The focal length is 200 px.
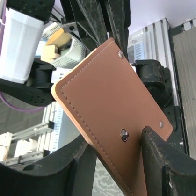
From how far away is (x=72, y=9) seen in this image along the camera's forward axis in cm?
20.3

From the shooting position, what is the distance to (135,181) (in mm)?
121

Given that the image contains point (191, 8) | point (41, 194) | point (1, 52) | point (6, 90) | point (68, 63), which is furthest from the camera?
point (68, 63)

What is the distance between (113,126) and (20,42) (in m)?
0.287

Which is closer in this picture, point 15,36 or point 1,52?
point 15,36

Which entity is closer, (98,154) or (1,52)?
(98,154)

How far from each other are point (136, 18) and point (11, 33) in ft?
1.590

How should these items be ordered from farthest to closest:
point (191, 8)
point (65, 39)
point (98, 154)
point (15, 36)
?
point (65, 39), point (191, 8), point (15, 36), point (98, 154)

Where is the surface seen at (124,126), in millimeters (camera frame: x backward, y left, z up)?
(-129, -17, -18)

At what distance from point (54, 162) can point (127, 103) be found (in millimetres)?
74

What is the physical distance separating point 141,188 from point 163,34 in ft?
2.057

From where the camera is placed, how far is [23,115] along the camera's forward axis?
2781mm

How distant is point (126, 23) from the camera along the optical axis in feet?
0.722

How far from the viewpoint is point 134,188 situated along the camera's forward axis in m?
0.119

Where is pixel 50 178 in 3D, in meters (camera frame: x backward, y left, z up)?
(-0.054, 0.012, -0.021)

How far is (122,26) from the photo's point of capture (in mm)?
175

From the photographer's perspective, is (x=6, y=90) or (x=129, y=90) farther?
(x=6, y=90)

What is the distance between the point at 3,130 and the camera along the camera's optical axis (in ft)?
9.742

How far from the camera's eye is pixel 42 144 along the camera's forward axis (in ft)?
2.705

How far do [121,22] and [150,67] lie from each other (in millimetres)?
299

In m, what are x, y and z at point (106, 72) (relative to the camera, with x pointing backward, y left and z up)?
(-0.134, -0.006, 0.017)

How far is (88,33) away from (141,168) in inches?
5.27

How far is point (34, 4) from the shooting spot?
285 mm
